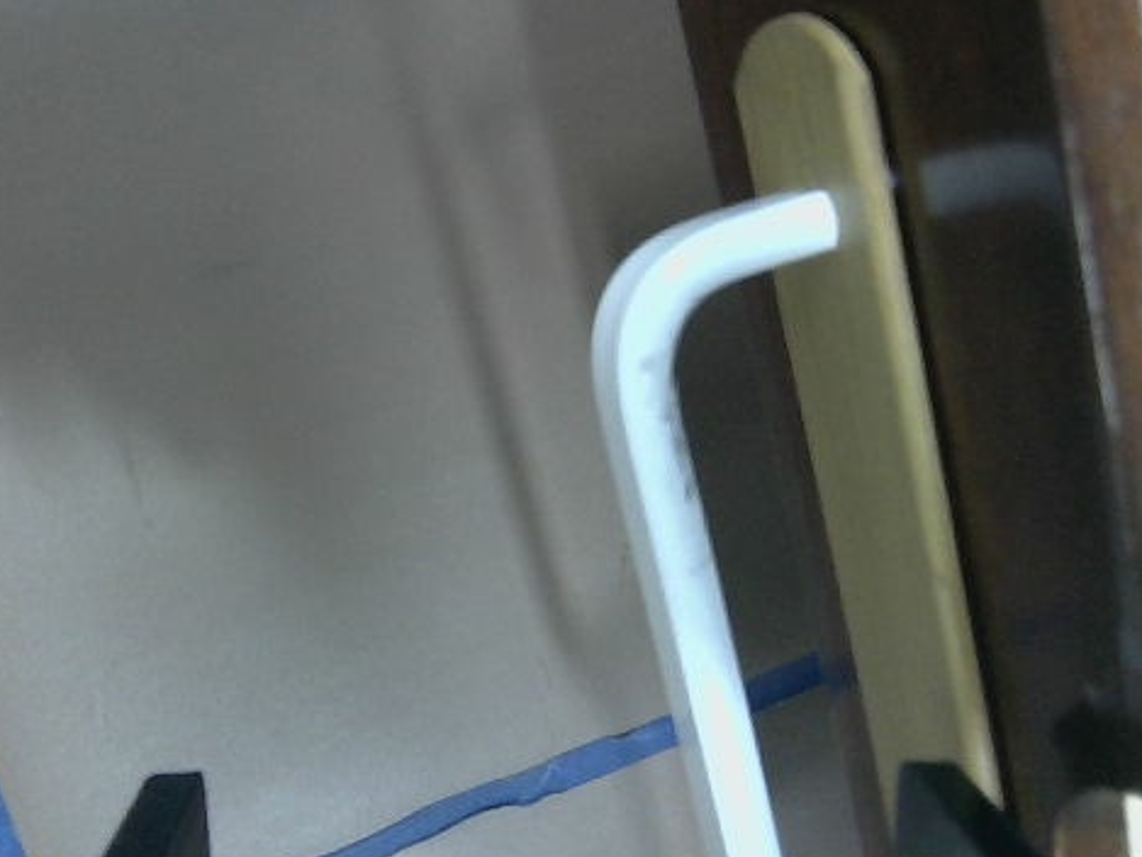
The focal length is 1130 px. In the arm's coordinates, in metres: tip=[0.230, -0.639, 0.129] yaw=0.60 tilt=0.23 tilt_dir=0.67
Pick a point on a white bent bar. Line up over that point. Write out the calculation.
White bent bar: pixel (729, 247)
Where the gripper would land: (390, 562)
Offset right in the image: about 0.019 m
Offset up in the image: about 0.075 m
Image right, in the arm's axes = (cos(yaw), sin(yaw)) = (cos(0.60), sin(0.60)) = (0.825, 0.565)
Image up, in the arm's axes = (-sin(yaw), cos(yaw)) = (-0.565, 0.825)
Move = offset right * image right + offset up * image up = 0.019 * (0.825, 0.565) + 0.075 * (-0.565, 0.825) = (-0.027, 0.073) m
New position = tip + move = (0.230, -0.639) + (-0.027, 0.073) = (0.203, -0.566) m
Distance to move = sqrt((-0.027)^2 + 0.073^2) = 0.078 m
Lined up to begin with (within 0.02 m)? 0.078 >= 0.02, so no
